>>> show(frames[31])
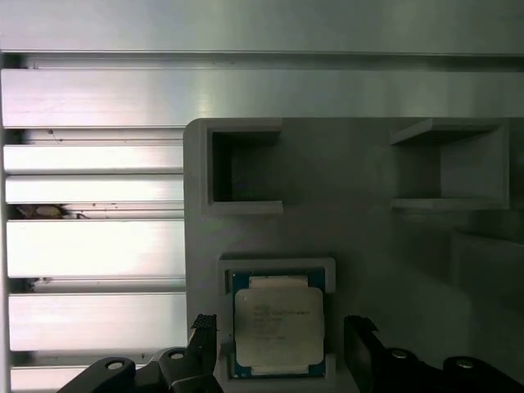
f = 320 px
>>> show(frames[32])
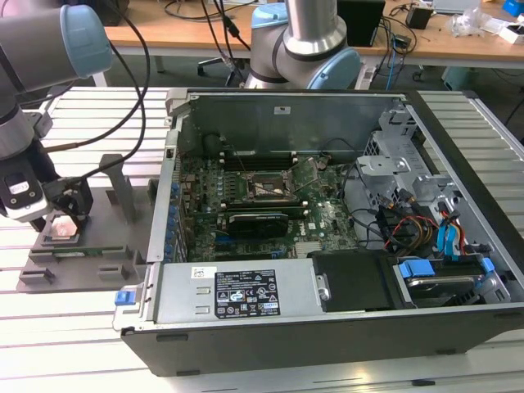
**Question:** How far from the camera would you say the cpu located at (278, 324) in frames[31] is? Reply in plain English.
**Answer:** It's roughly 15.5 cm from the lens.

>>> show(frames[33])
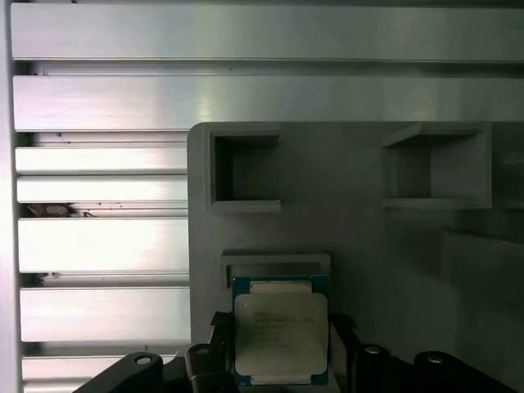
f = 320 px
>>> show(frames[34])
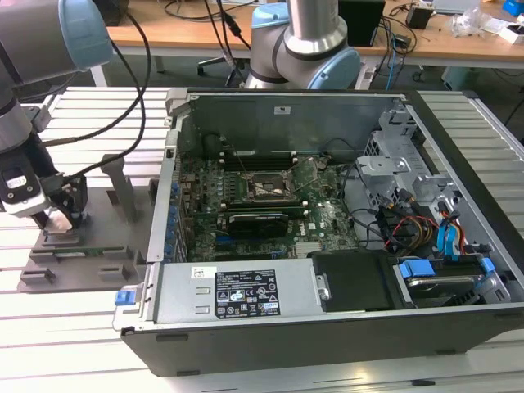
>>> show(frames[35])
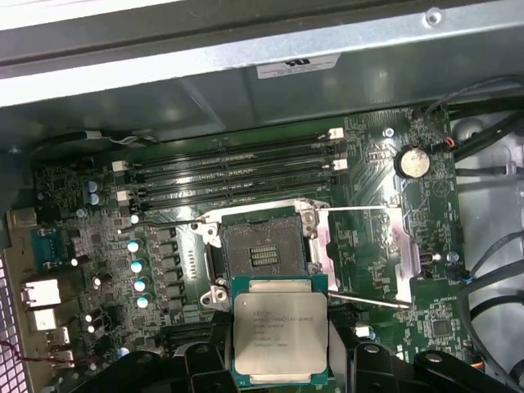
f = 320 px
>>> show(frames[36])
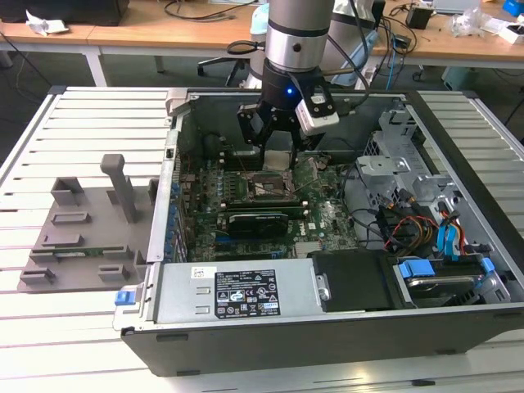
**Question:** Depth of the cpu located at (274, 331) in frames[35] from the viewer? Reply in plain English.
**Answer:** Its depth is about 14.4 cm.

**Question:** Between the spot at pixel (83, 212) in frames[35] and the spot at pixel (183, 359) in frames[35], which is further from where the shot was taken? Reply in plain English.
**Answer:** The spot at pixel (83, 212) in frames[35] is further away.

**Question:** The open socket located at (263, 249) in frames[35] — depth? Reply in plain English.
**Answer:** I'd say 23.6 cm.

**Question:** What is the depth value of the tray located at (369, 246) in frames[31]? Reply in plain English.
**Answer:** The tray located at (369, 246) in frames[31] sits about 17.0 cm away.

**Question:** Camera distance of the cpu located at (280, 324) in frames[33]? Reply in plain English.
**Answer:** Close to 14.2 cm.

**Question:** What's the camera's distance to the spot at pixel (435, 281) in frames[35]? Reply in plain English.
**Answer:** I'd estimate 23.6 cm.

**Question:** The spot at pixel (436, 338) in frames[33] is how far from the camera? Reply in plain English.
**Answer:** 18.3 cm or so.

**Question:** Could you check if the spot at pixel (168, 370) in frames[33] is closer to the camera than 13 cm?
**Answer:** yep

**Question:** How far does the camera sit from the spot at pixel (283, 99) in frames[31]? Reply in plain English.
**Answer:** Depth: 17.2 cm.

